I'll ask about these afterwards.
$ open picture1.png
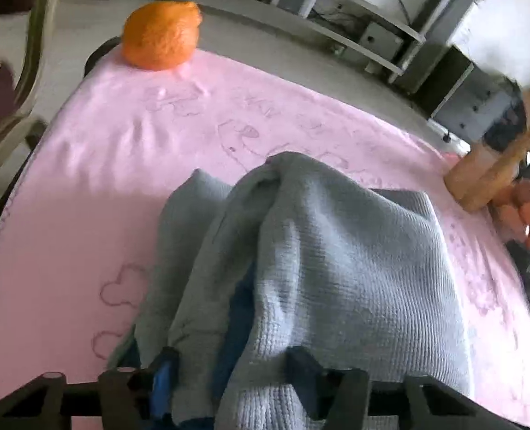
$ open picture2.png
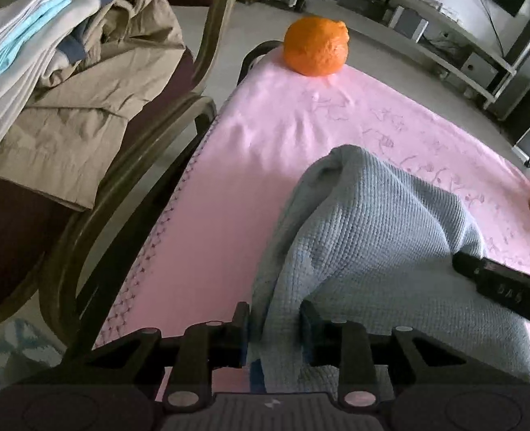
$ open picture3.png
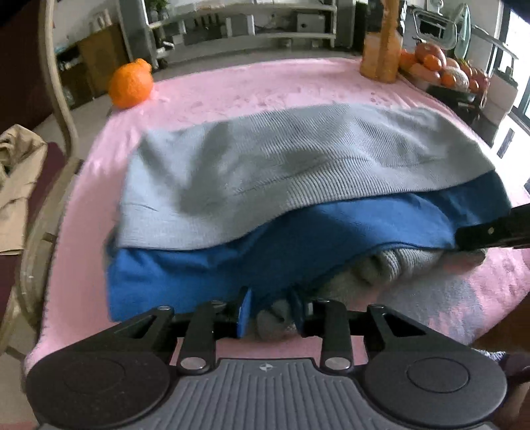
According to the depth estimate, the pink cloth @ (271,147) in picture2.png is 30.0 centimeters from the camera.
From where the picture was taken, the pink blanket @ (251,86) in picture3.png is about 40.2 centimeters away.
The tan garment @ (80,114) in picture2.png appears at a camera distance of 18.8 centimeters.
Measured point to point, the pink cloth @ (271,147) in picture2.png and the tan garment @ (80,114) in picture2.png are 18.2 centimeters apart.
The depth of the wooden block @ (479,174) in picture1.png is 49.2 centimeters.
